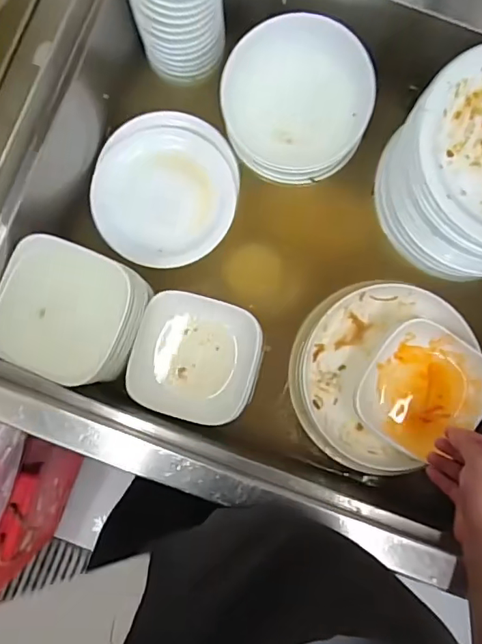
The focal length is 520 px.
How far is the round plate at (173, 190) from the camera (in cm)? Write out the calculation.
Edges: (164, 111), (164, 269)
Actual span ≈ 21.5 cm
Apparent span = 269 - 111 = 158 px
Distance = focal length · actual span / apparent span = 520 · 21.5 / 158 = 70.8 cm
